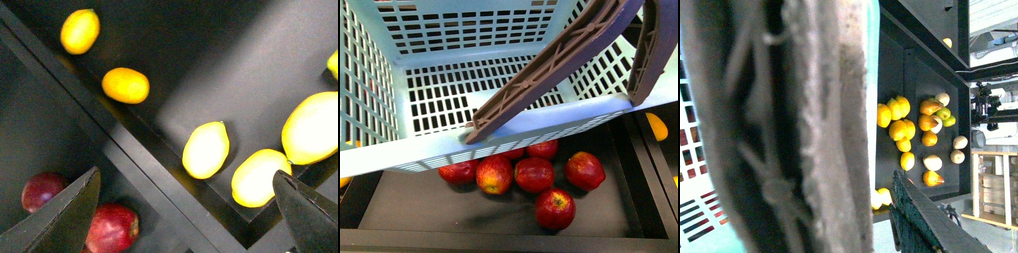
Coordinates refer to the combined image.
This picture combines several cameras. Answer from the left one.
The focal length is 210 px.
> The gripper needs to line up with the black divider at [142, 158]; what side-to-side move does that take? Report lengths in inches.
Approximately 1.7 in to the left.
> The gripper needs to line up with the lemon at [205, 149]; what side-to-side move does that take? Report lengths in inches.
Approximately 1.5 in to the right.
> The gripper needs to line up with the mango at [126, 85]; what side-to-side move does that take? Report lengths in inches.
Approximately 3.0 in to the left.
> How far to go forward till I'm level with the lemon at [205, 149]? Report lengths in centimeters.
14.1 cm along the approach axis.
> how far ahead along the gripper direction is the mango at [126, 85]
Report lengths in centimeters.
23.8 cm more.
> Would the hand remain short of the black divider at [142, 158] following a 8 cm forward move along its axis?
yes
